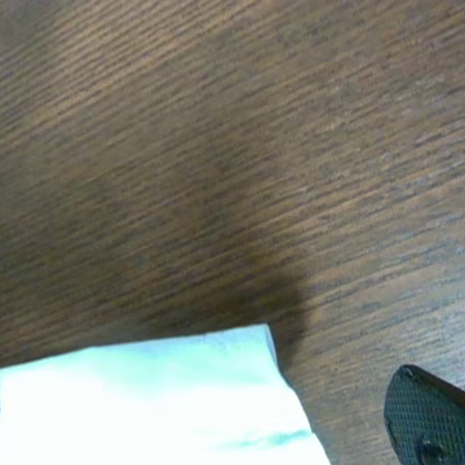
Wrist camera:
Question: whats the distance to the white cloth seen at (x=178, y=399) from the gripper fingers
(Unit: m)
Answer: Roughly 0.048m

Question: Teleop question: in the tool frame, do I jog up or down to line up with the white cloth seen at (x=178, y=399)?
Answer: Down

